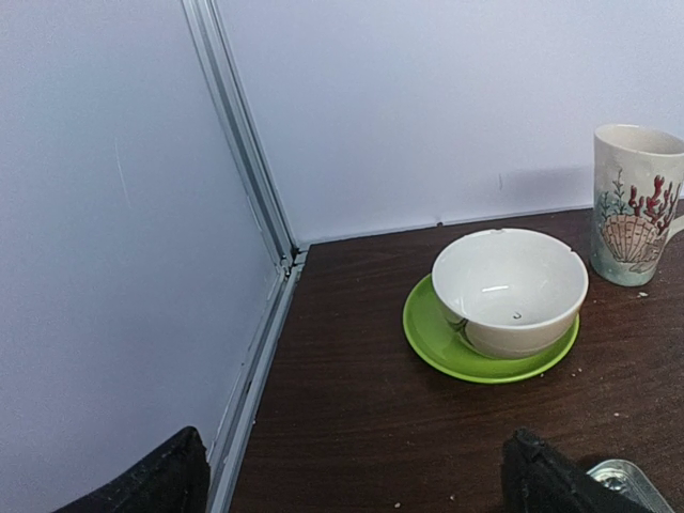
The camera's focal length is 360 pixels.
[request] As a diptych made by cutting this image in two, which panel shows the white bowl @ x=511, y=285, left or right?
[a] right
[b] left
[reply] [a] right
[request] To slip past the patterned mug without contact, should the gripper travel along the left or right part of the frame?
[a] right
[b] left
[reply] [b] left
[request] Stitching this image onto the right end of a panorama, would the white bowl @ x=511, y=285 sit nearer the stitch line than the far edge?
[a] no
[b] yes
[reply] [a] no
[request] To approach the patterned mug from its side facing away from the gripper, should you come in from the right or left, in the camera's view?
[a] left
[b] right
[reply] [b] right
